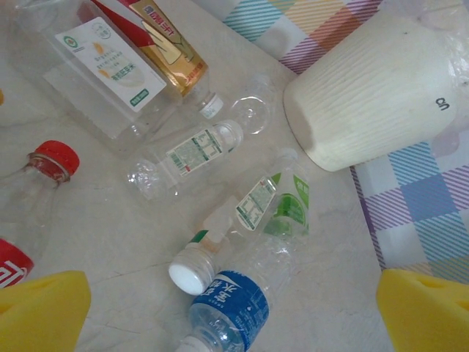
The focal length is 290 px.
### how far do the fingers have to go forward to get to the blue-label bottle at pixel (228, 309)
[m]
0.099 metres

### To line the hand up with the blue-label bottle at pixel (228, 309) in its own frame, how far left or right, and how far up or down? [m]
0.002 metres left / 0.132 metres down

